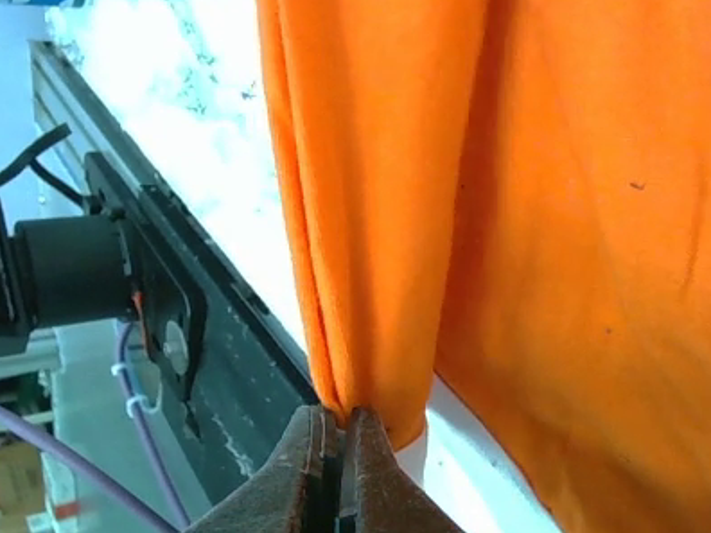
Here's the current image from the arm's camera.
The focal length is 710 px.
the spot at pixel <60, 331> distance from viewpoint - 72.4 cm
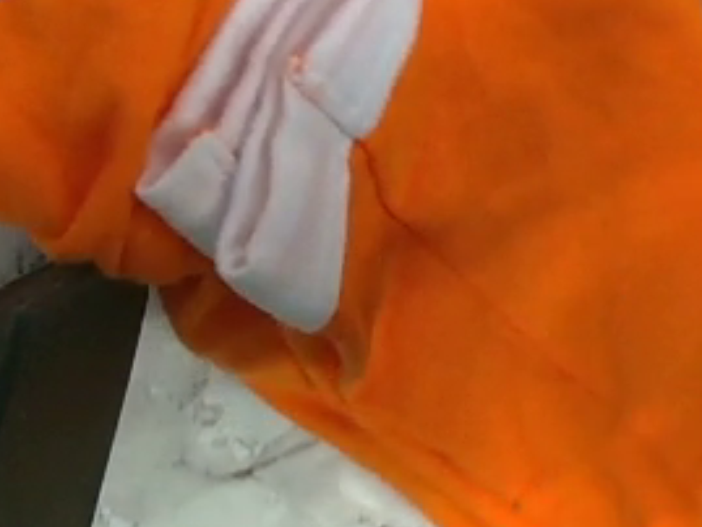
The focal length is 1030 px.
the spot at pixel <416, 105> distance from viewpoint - 16.0 cm
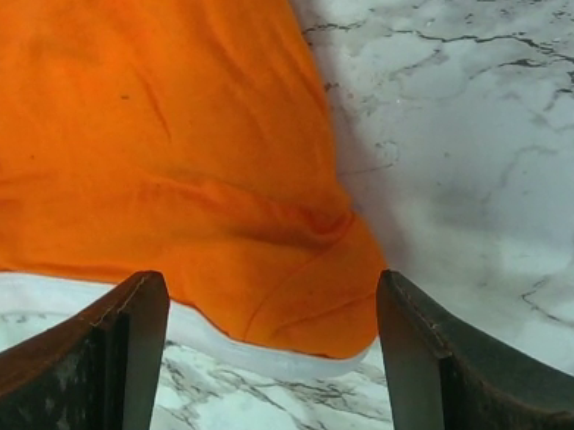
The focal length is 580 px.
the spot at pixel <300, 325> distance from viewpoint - 17.7 cm
